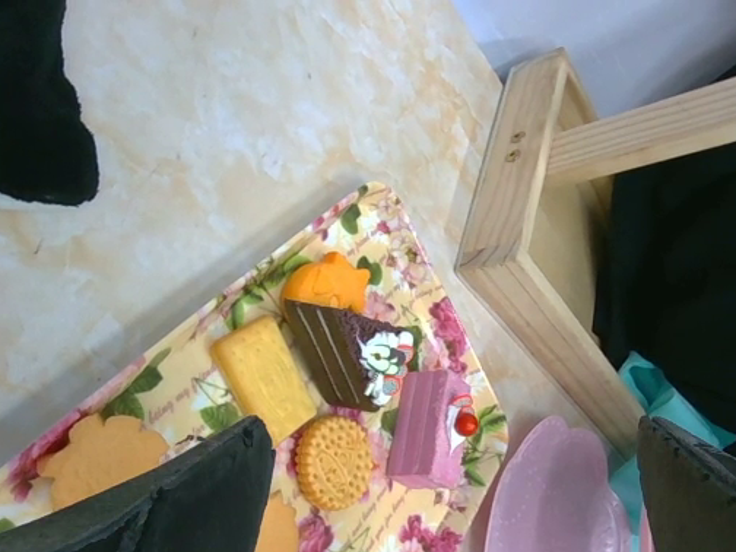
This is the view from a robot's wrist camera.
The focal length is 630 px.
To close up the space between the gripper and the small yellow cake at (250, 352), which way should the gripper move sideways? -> Left.
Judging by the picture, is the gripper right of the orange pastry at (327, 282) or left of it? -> Right.
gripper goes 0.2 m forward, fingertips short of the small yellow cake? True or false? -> False.
